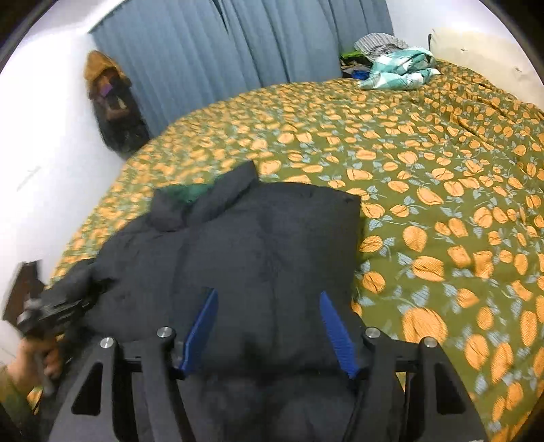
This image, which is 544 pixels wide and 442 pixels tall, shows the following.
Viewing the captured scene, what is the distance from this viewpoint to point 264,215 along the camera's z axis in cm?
26.3

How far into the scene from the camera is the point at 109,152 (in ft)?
5.876

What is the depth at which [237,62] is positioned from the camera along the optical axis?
60.88 inches

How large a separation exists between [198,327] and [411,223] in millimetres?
282

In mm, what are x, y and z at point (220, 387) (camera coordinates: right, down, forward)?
(-37, 119, 128)

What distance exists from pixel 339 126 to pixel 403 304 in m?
0.518

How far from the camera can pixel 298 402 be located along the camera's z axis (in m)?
0.111

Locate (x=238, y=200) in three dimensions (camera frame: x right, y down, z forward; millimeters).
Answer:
(-42, -51, 302)

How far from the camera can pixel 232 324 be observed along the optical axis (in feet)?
0.561

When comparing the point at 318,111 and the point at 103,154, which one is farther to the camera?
the point at 103,154

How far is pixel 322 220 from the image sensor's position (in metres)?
0.228

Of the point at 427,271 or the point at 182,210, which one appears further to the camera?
the point at 182,210

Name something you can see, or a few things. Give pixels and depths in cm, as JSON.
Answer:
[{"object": "jacket", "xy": [258, 245], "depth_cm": 23.2}, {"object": "dark garment", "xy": [226, 266], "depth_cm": 22.5}]

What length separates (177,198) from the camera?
1.140 ft

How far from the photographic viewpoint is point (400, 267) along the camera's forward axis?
20.7 cm

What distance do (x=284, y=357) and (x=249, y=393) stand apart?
4.0 cm

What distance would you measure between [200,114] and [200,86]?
1.046 m

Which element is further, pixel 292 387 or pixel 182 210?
pixel 182 210
